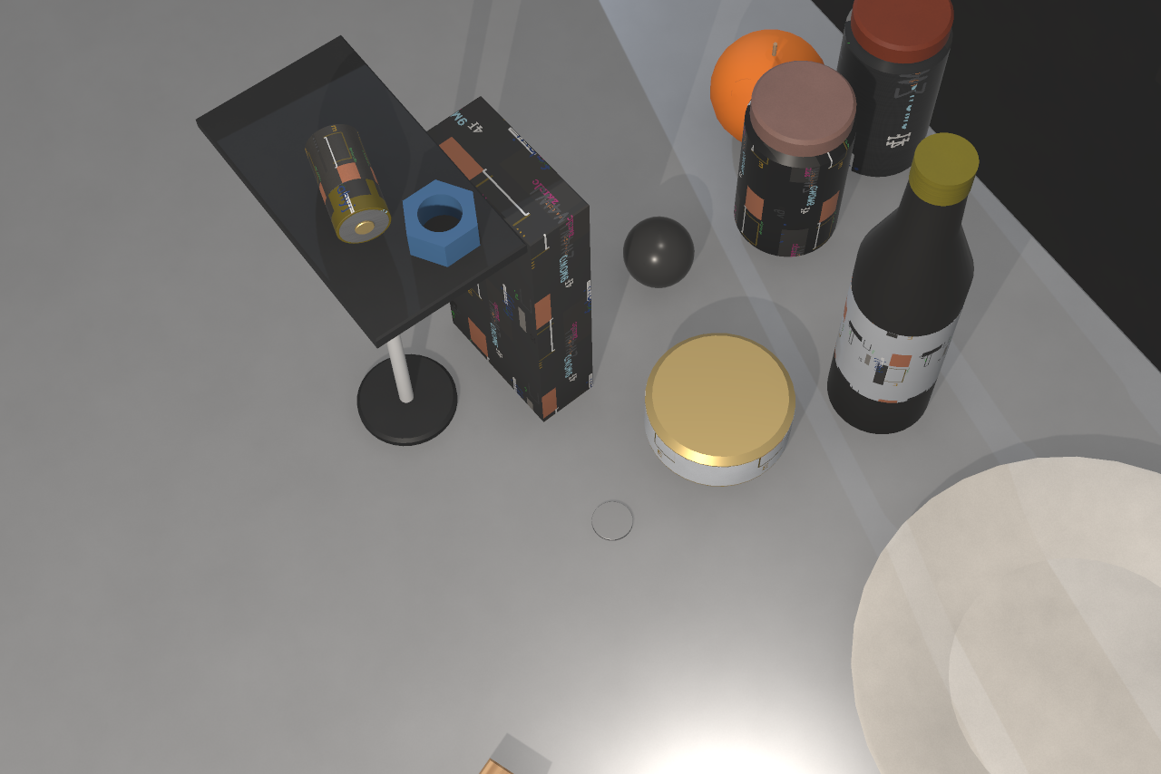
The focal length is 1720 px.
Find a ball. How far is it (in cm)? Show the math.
Position in the image: (658, 252)
Endpoints: (623, 252), (694, 252)
Apparent size = 694 - 623 = 71 px
Real size ≈ 4.2 cm
Distance from the camera = focal length · real size / apparent size = 1720 · 4.2 / 71 = 101.7 cm
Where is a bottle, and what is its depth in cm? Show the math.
Position in the image: (906, 295)
Endpoints: (855, 264), (964, 301)
Apparent size = √((964 - 855)² + (301 - 264)²) = 115 px
Real size ≈ 5.8 cm
Distance from the camera = focal length · real size / apparent size = 1720 · 5.8 / 115 = 86.7 cm
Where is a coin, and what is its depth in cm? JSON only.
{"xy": [612, 521], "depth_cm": 96.8}
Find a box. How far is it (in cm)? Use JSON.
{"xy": [541, 285], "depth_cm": 87.0}
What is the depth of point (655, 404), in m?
0.965
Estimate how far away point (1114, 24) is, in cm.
134.5
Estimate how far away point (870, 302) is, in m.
0.883
